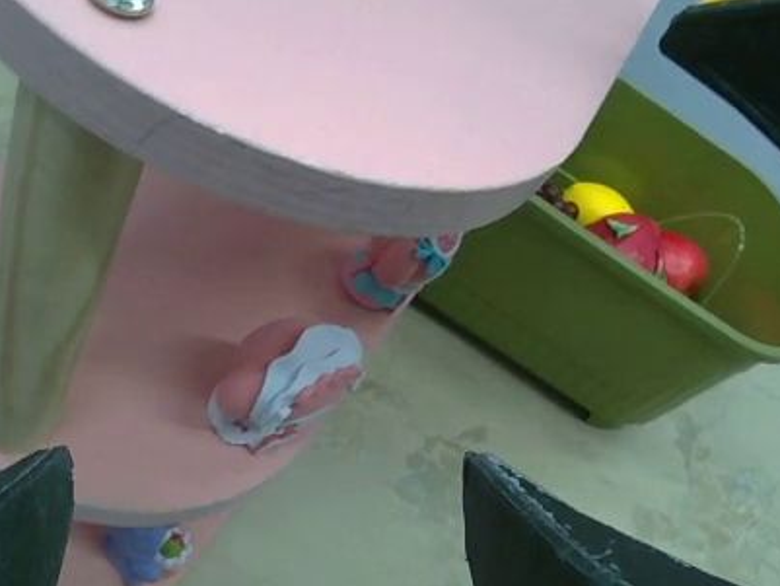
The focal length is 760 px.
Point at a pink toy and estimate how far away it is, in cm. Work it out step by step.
Pixel: (296, 368)
Endpoints: (252, 334), (311, 419)
Size in the image = √((311 - 252)² + (419 - 334)²) = 103 px
Actual size ≈ 3.6 cm
Depth = focal length × actual size / size in the image = 760 × 3.6 / 103 = 26.6 cm
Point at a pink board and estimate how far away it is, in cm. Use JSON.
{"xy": [374, 53], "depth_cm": 17.0}
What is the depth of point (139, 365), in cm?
29.7
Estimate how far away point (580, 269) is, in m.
0.556
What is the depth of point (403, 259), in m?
0.328
